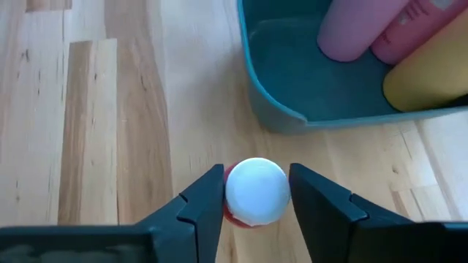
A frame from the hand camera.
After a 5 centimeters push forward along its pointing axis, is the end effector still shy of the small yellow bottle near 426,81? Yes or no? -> yes
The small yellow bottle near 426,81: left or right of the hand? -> right
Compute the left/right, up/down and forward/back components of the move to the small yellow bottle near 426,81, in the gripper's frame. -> right by 13.2 centimeters / up by 2.9 centimeters / forward by 8.4 centimeters
